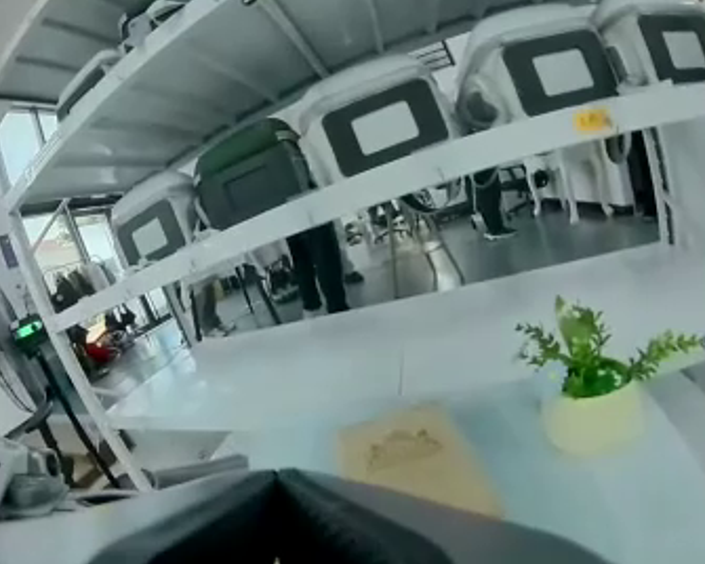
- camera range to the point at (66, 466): 85.4 cm
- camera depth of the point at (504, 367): 57.5 cm
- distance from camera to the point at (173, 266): 56.7 cm
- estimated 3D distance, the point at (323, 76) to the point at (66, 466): 182.3 cm
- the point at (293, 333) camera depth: 113.0 cm
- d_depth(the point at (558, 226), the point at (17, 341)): 225.5 cm
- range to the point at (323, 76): 94.9 cm
